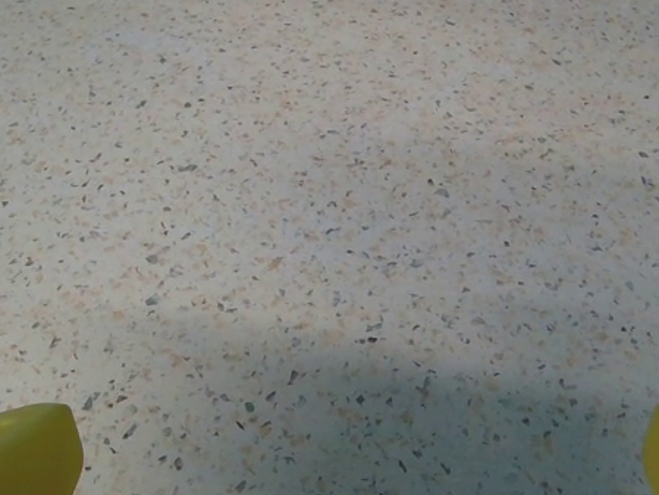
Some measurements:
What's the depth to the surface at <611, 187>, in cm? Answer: Roughly 22 cm
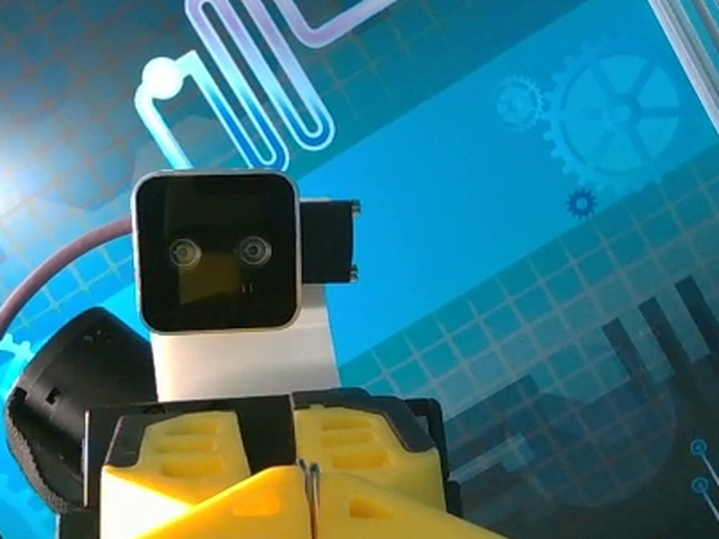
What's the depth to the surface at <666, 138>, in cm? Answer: Roughly 72 cm
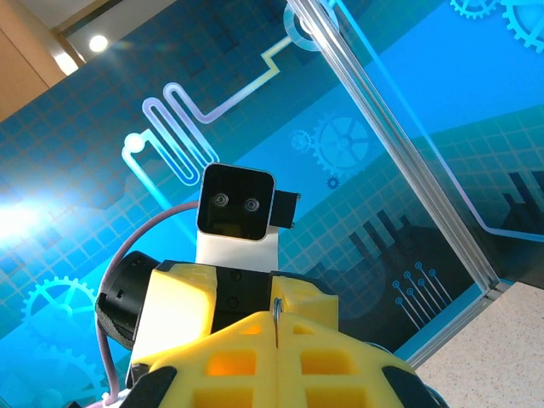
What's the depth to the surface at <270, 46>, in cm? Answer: Roughly 73 cm
